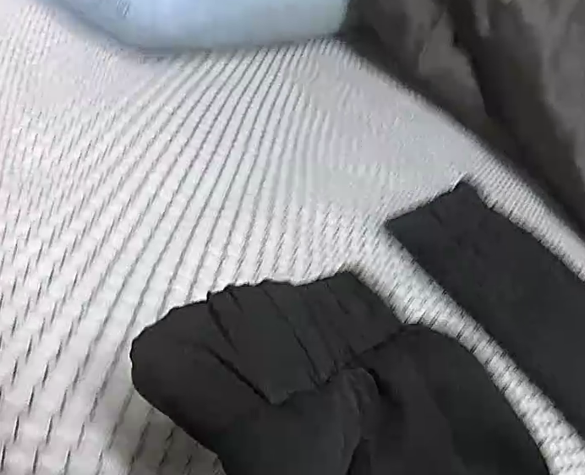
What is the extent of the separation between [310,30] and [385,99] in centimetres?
11.5

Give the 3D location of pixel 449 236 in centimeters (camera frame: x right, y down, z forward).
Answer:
(11.2, -0.3, 36.3)

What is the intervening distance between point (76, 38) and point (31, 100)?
10.8 cm

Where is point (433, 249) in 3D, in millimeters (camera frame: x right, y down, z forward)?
(94, 7, 343)

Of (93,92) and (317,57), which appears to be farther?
(317,57)

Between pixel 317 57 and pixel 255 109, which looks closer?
pixel 255 109

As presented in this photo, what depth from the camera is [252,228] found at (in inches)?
11.16

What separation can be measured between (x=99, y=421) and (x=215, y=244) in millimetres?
116

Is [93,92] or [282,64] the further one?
[282,64]

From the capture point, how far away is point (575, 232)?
0.539 m

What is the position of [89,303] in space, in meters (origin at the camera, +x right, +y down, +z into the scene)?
(-0.082, 0.024, 0.198)

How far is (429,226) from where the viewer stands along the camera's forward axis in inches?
14.26

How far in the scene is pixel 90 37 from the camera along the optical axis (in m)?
0.373

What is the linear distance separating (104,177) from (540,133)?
0.461 meters

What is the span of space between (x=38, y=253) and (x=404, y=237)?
23.1 centimetres

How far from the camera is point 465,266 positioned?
1.117ft

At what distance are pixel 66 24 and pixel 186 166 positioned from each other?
0.199m

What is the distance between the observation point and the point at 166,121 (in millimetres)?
329

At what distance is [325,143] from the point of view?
40.8 cm

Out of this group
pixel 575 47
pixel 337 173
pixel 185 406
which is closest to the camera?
pixel 185 406

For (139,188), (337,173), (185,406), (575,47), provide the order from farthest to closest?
(575,47) > (337,173) > (139,188) > (185,406)

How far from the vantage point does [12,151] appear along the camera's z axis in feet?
0.788

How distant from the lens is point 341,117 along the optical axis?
461 millimetres
